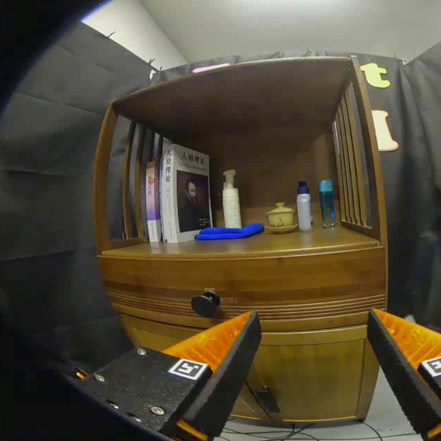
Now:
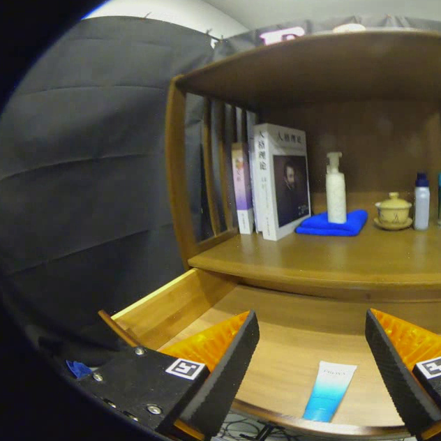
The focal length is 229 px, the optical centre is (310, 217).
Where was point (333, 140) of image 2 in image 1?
[234, 162]
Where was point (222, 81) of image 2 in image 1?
[147, 106]
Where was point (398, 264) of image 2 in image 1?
[272, 246]
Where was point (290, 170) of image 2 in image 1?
[192, 185]
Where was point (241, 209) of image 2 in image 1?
[151, 219]
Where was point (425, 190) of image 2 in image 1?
[306, 195]
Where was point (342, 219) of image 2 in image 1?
[237, 226]
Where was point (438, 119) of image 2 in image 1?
[324, 139]
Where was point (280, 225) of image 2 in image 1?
[181, 230]
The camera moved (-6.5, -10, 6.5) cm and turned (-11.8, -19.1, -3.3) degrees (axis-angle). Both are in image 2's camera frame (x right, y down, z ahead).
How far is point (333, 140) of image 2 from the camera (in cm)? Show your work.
In image 1: (234, 162)
Lens distortion: too large to triangulate
Estimated depth ~ 58.4 cm
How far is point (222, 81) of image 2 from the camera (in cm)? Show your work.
In image 1: (147, 106)
Lens distortion: too large to triangulate
Estimated depth ~ 33.0 cm
